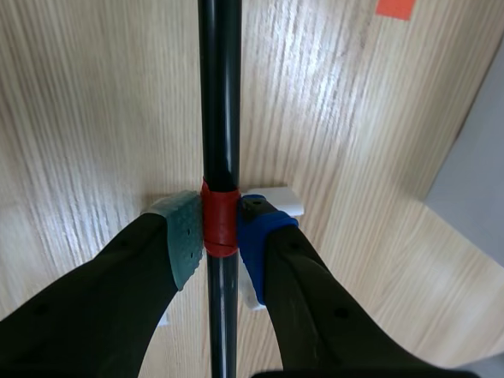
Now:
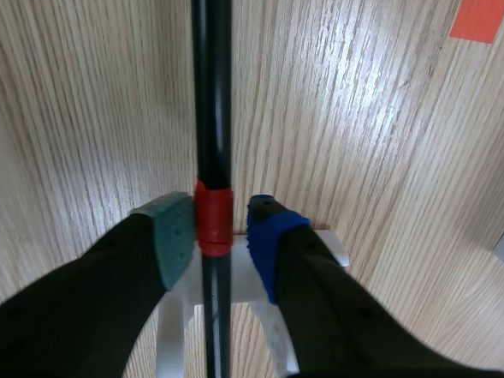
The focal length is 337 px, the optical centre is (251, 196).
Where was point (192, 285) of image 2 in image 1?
hidden
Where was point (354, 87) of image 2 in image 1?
[300, 57]
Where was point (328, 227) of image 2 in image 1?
[285, 184]
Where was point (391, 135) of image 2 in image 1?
[333, 100]
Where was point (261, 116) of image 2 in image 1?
hidden
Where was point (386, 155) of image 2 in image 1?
[330, 118]
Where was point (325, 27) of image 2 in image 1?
[273, 5]
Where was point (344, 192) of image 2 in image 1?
[297, 152]
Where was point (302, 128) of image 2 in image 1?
[258, 94]
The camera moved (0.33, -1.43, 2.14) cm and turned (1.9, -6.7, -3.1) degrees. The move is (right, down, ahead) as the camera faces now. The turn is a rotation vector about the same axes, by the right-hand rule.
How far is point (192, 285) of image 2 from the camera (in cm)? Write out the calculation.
In image 1: hidden, so can't triangulate
Depth by eye ≈ 14.0 cm
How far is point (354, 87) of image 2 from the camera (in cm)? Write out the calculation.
In image 1: (300, 57)
Lens distortion: small
Without the rotation = (300, 57) rotated by (-1.9, 6.7, 3.1) degrees = (348, 71)
Parallax in y = 71 - 87 = -16 px
Pixels from centre = 71 - 196 = -125 px
Depth = (focal length × move down - pixels from centre × move ahead) / parallax = (337 × (-1.43) - (-125) × 2.14) / (-16) = (-481.91 - (-267.5)) / (-16) = -214.41 / (-16) = 13.4 cm
